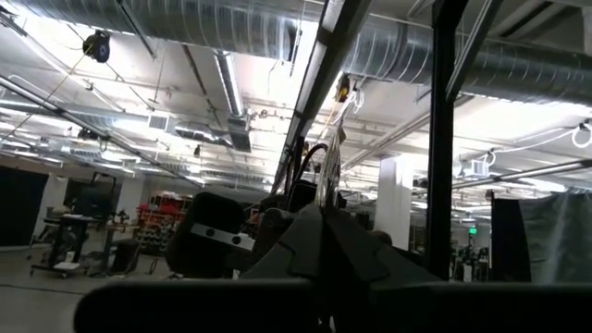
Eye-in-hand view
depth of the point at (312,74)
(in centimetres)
197.5 centimetres
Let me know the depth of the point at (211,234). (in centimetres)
23.1 centimetres
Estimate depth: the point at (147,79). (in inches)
160.5 inches
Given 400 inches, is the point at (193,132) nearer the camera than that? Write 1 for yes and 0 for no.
1
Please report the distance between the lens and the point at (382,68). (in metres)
2.338 metres
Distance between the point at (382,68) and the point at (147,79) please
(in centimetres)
326.4 centimetres
